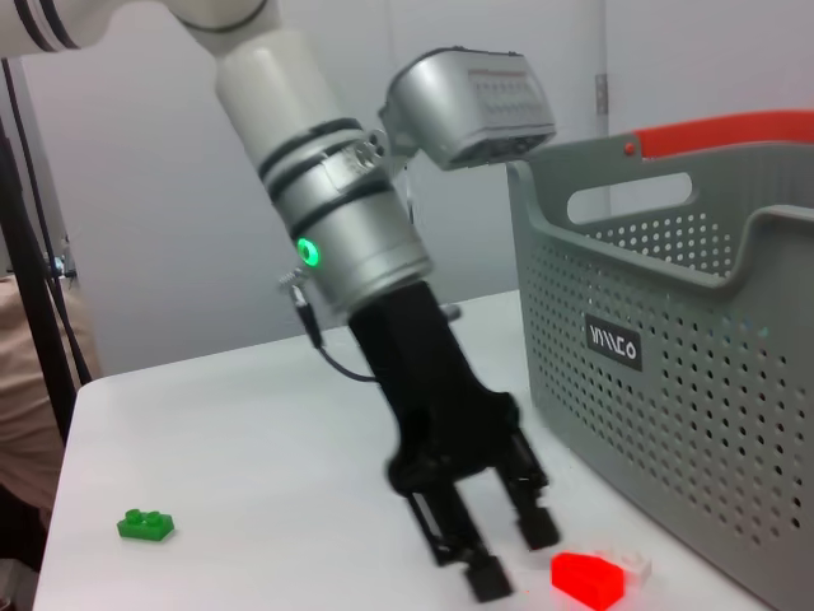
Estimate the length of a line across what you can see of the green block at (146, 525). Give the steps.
Physical size ~ 3.5 cm
Endpoints: (117, 523), (173, 527)
Size in pixels = sqrt((173 - 117)**2 + (527 - 523)**2) = 56 px
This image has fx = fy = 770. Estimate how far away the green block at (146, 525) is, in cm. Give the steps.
Distance = focal length * physical size / size in pixels = 770 * 3.5 / 56 = 48.1 cm
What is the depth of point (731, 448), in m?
0.361
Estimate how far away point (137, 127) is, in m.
0.876
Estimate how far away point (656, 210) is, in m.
0.626
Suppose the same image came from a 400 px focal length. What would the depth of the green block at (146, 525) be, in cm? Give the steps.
Distance = focal length * physical size / size in pixels = 400 * 3.5 / 56 = 25.0 cm
